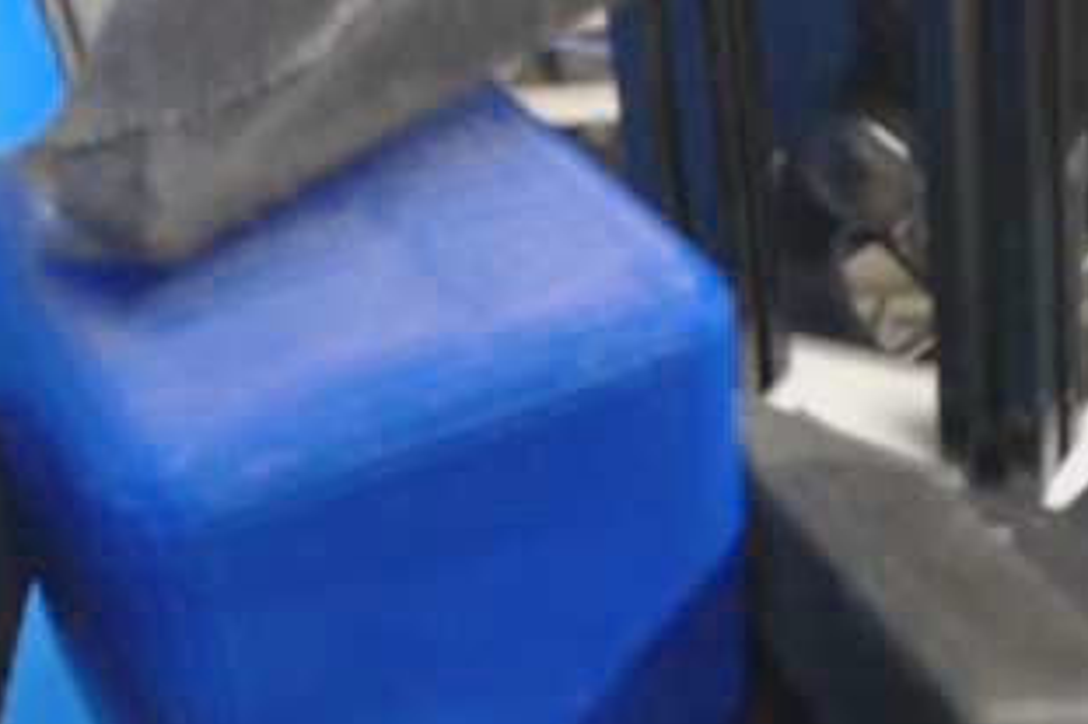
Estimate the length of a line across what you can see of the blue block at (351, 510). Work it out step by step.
Actual size ~ 4.0 cm
Endpoints: (52, 583), (732, 418)
Size in pixels = sqrt((732 - 52)**2 + (583 - 418)**2) = 700 px
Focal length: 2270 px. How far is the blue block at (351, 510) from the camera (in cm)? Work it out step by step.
Distance = focal length * actual size / size in pixels = 2270 * 4.0 / 700 = 13.0 cm
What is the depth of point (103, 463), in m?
0.120
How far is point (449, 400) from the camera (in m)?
0.120
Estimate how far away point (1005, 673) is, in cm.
9.7
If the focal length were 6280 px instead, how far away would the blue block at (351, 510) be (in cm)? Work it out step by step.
Distance = focal length * actual size / size in pixels = 6280 * 4.0 / 700 = 35.9 cm
